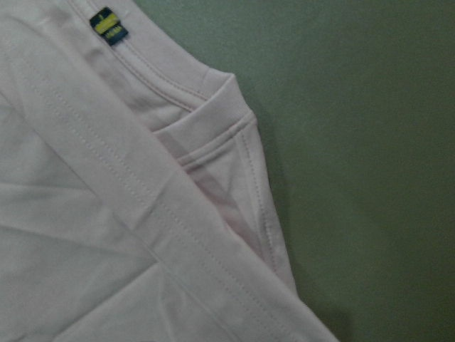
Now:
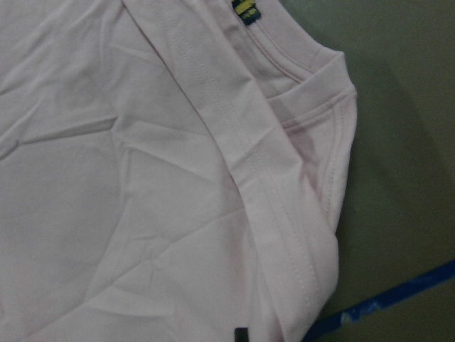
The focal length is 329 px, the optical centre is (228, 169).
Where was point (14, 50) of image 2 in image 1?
out of view
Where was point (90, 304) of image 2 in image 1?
out of view
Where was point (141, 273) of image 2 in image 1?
out of view
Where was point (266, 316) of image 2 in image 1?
out of view
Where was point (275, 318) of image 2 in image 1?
out of view
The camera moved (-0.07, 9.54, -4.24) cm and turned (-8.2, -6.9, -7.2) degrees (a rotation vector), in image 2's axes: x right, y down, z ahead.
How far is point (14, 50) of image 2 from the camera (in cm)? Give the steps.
In image 1: out of view, so can't triangulate
Depth ≈ 22.3 cm
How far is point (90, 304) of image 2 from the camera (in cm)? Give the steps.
In image 1: out of view, so can't triangulate
Depth ≈ 23.1 cm
